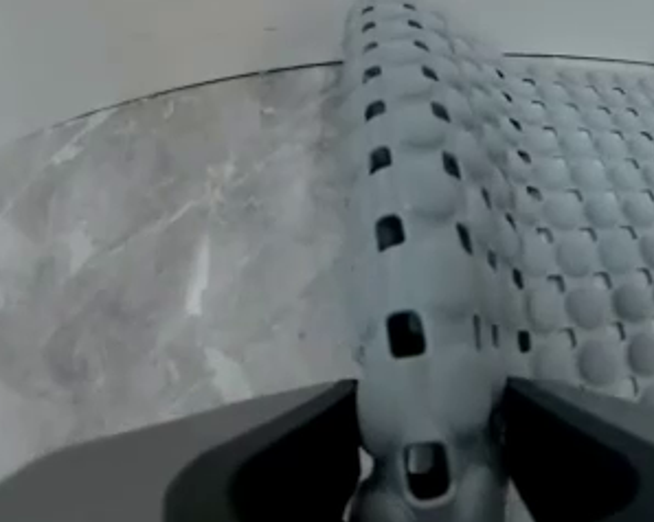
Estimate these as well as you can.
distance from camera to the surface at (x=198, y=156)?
Approximately 22.3 cm.
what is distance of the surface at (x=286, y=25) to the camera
Approximately 21.9 cm.
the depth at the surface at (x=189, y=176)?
Approximately 21.6 cm.
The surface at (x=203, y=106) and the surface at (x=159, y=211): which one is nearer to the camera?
The surface at (x=159, y=211).
